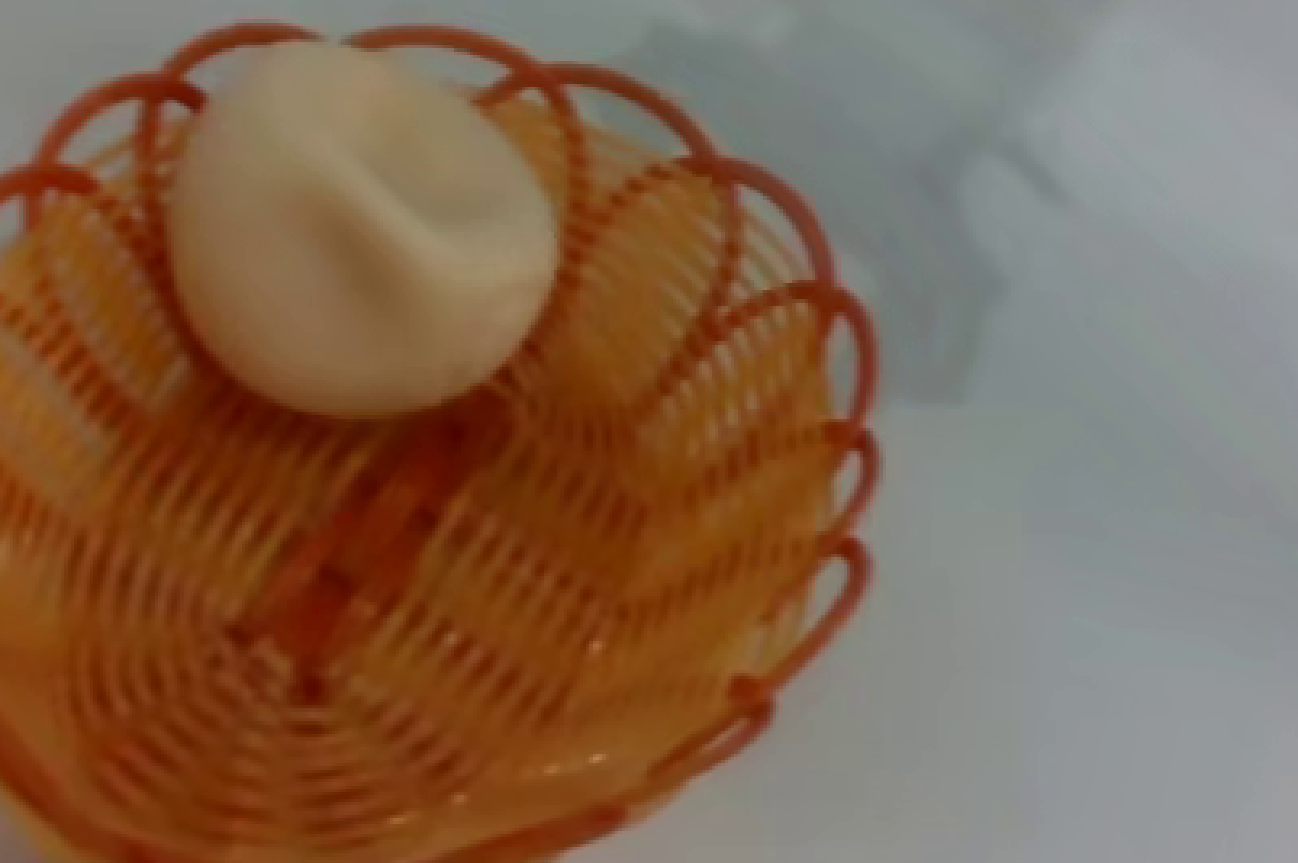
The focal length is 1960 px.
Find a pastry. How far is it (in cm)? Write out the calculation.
Position in the image: (362, 223)
Edge pixels: (179, 163), (540, 317)
Size in the image = sqrt((540 - 179)^2 + (317 - 163)^2) = 392 px
Real size: about 5.8 cm
Depth = focal length * real size / size in the image = 1960 * 5.8 / 392 = 29.0 cm
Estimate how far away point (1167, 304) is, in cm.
42.7
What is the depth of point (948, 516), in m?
0.365
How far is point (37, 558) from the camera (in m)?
0.273
